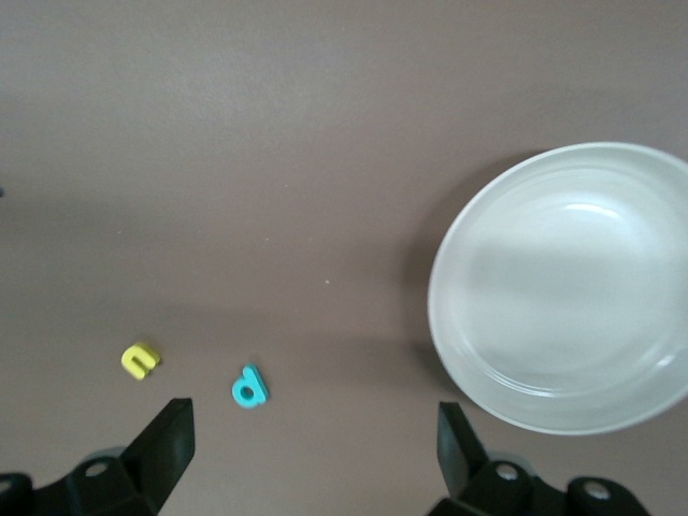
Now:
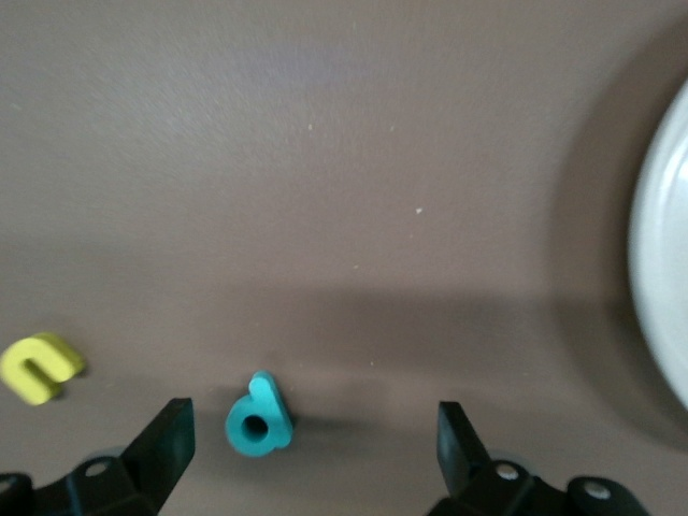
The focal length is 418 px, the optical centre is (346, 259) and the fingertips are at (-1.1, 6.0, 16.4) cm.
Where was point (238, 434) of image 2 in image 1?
[238, 396]
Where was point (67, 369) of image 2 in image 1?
[152, 362]
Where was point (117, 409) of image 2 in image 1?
[178, 382]
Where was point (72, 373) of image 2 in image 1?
[155, 364]
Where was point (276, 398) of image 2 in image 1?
[257, 378]
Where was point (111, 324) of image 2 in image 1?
[172, 338]
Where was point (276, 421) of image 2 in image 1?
[258, 390]
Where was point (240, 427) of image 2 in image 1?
[239, 392]
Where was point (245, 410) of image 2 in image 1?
[241, 383]
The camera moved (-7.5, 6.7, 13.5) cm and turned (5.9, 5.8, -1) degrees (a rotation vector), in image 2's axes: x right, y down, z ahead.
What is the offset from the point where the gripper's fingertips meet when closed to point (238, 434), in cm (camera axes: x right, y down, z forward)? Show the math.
In image 1: (238, 396)
Lens distortion: small
Without the rotation = (238, 396) rotated by (-5.9, -5.8, 1) degrees = (183, 449)
Disparity in x = 183 - 238 = -55 px
Pixels from centre = 183 - 346 = -163 px
Depth = (focal length * move right - pixels from centre * move ahead) / disparity = (418 * (-7.5) - (-163) * 13.5) / (-55) = (-3135 - (-2200.5)) / (-55) = -934.5 / (-55) = 17.0 cm
Right of the camera = (x - centre x) * depth / focal length = (238 - 346) * 17.0 / 418 = -4.4 cm
Down from the camera = (y - centre y) * depth / focal length = (434 - 259) * 17.0 / 418 = 7.1 cm
Offset = (right, down, depth) - fingertips = (-4.4, 7.1, 17.0) - (-1.1, 6.0, 16.4) = (-3.3, 1.1, 0.6) cm
If I closed now, would that point be between the fingertips? maybe
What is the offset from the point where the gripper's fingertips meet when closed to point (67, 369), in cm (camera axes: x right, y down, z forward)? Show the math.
In image 1: (152, 362)
Lens distortion: small
Without the rotation = (152, 362) rotated by (-5.9, -5.8, 1) degrees = (88, 412)
Disparity in y = 412 - 369 = 43 px
Pixels from centre = 412 - 259 = 153 px
Depth = (focal length * move down - pixels from centre * move ahead) / disparity = (418 * 6.7 - 153 * 13.5) / 43 = (2800.6 - 2065.5) / 43 = 735.1 / 43 = 17.1 cm
Right of the camera: about -11.6 cm
Down from the camera: about 4.5 cm
Offset = (right, down, depth) - fingertips = (-11.6, 4.5, 17.1) - (-1.1, 6.0, 16.4) = (-10.5, -1.5, 0.7) cm
If I closed now, would that point be between the fingertips? no
